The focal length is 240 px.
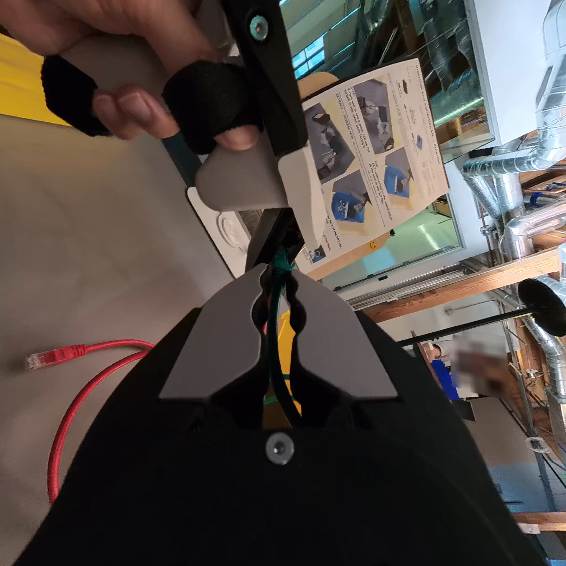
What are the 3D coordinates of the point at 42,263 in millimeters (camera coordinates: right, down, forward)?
(-231, -19, 227)

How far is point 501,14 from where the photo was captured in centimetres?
184.4

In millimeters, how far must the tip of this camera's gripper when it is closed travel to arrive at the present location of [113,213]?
293

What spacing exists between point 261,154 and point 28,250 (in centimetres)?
25.7

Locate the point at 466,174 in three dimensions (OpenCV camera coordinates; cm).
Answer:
(224.3, -133.0, 290.7)

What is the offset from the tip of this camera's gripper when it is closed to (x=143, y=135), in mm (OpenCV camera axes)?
(-246, -254, 276)

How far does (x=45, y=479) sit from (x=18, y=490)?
0.049 ft

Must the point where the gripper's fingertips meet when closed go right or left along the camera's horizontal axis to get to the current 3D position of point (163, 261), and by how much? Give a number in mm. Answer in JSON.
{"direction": "left", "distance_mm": 181}

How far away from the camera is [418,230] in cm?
449.9

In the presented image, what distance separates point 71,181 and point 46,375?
219 mm

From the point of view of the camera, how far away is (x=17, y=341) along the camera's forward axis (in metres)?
0.195

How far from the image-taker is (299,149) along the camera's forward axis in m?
0.098

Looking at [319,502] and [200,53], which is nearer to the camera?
[319,502]

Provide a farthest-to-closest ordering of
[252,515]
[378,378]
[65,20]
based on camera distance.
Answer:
[65,20]
[378,378]
[252,515]

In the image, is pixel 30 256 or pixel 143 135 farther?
pixel 143 135

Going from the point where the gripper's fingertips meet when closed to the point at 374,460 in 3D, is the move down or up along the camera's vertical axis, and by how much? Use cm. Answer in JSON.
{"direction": "down", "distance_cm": 4.3}

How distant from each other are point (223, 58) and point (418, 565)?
0.498ft

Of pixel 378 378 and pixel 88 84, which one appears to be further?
pixel 88 84

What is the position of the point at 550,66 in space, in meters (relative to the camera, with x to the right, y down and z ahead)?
(2.119, -1.711, 1.879)

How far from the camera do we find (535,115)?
1.968 metres

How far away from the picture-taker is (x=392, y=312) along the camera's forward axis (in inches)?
117.58

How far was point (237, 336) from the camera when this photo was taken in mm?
83

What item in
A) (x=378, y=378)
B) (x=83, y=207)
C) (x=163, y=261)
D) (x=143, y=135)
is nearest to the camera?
(x=378, y=378)

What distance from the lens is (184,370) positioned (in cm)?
7.1

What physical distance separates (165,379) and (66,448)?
0.224 m

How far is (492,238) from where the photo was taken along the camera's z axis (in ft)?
11.565

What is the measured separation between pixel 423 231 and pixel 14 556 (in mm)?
5166
